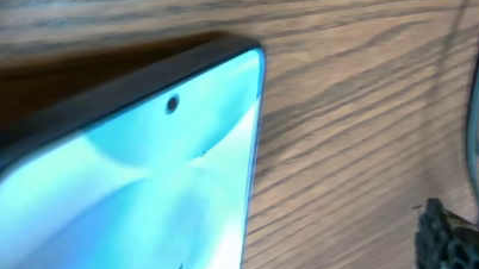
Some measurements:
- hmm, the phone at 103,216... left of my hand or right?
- Hmm, left.
